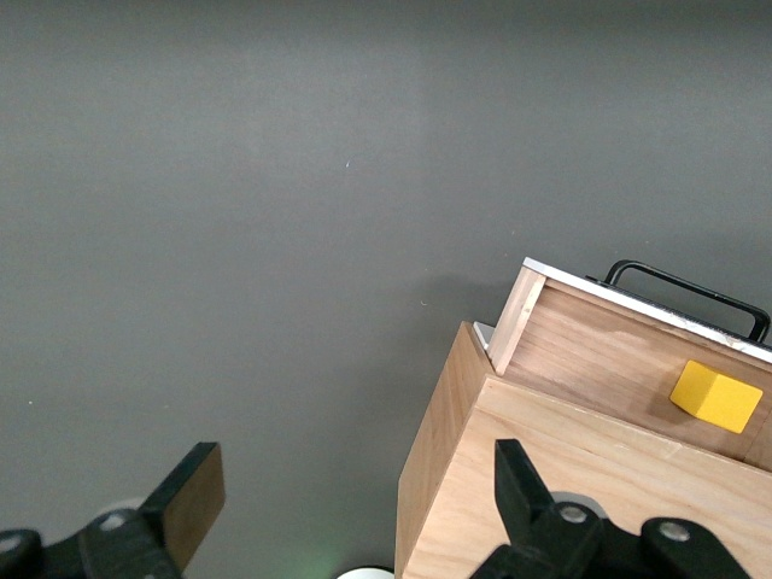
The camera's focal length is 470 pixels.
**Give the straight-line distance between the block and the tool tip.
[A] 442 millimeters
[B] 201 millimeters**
A

